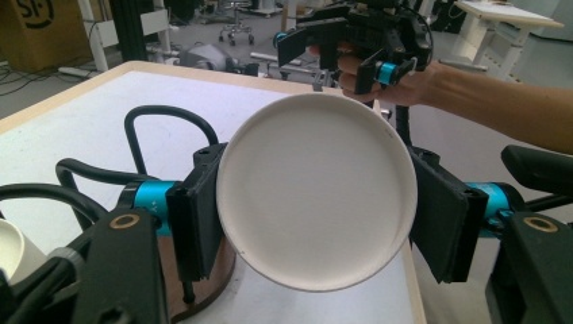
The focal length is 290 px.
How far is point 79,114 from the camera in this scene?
0.46 m

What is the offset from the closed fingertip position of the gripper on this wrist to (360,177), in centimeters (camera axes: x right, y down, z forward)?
(0.9, -0.2, -3.4)

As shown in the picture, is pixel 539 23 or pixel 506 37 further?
pixel 506 37

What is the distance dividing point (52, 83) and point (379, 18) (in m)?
2.40

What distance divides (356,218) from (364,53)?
0.24m

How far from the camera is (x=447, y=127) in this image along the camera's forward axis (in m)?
1.97

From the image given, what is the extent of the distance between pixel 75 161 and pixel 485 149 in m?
2.06

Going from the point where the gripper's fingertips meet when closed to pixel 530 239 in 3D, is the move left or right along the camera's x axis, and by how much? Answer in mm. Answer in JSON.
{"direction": "right", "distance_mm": 36}

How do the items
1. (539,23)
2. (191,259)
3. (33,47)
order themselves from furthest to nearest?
(539,23) → (33,47) → (191,259)

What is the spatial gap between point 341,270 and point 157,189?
0.05 m

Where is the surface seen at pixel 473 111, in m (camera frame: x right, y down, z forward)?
(0.225, -0.059, 0.346)

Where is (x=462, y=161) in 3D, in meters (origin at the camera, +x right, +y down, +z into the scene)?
(0.973, 0.001, 1.593)

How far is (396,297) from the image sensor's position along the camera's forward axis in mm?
243

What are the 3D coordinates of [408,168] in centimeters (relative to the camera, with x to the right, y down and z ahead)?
(3.2, 0.2, 7.6)

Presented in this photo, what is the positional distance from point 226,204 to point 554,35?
5.58 m

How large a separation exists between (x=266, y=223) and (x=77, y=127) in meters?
0.47

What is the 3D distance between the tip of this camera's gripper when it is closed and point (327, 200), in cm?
3.5

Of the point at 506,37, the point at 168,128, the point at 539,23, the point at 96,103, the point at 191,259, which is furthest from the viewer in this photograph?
the point at 506,37

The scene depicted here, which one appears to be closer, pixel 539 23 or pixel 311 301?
pixel 311 301

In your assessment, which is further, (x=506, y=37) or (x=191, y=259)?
(x=506, y=37)

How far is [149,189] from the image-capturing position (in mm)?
80

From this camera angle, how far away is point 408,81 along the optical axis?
0.32 meters

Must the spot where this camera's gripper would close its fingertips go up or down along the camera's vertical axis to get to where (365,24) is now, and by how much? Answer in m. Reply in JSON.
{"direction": "up", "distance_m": 0.130}

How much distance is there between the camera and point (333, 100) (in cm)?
7.7

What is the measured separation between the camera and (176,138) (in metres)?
0.43

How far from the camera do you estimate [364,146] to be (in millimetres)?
79

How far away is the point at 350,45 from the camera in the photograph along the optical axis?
0.28 metres
